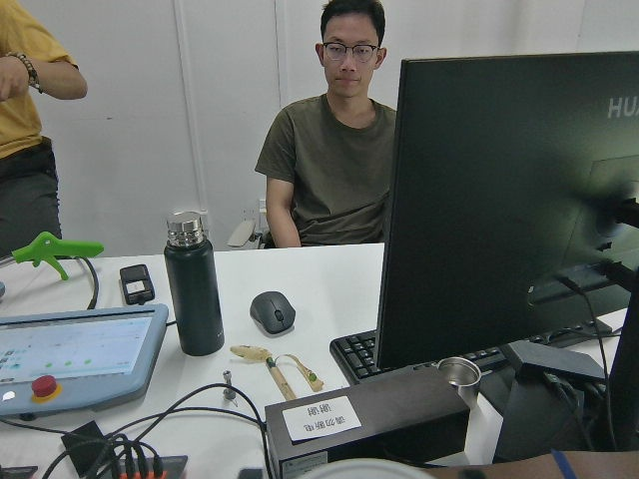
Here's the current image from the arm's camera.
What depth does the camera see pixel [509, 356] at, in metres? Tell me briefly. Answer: The range from the camera to pixel [509, 356] is 0.631 m.
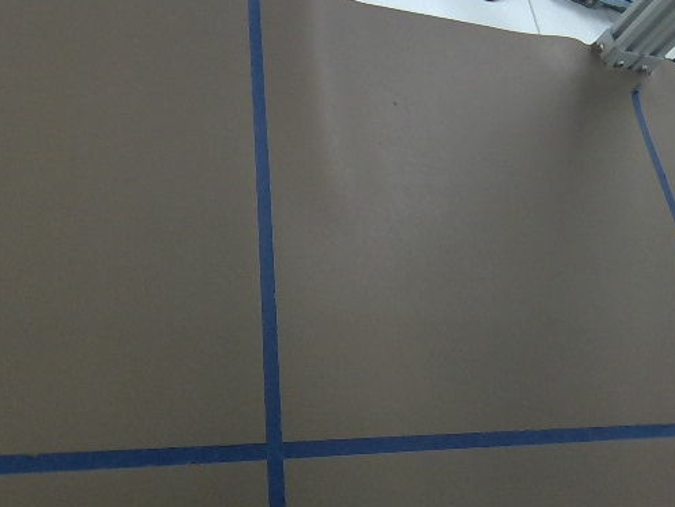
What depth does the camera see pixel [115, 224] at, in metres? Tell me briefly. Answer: The range from the camera to pixel [115, 224] is 0.417 m.
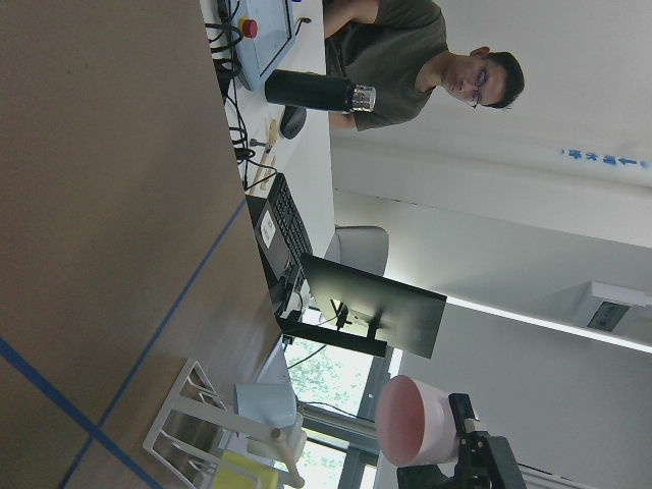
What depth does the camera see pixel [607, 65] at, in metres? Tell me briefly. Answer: The range from the camera to pixel [607, 65] is 2.249 m.
